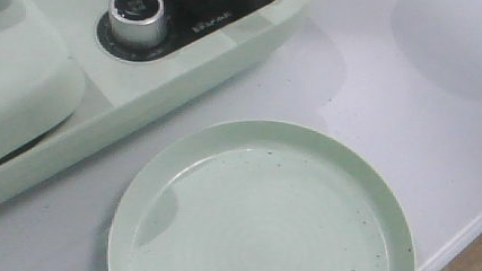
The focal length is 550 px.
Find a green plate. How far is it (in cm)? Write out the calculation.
Location: (264, 208)
Endpoints: (109, 242), (409, 233)
Span in the image = √((409 − 109)² + (242 − 233)²) = 300 px
Real span ≈ 18.5 cm
Distance = focal length × real span ÷ span in the image = 550 × 18.5 ÷ 300 = 33.9 cm
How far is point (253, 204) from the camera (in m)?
0.366
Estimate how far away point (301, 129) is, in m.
0.380
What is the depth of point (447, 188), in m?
0.401
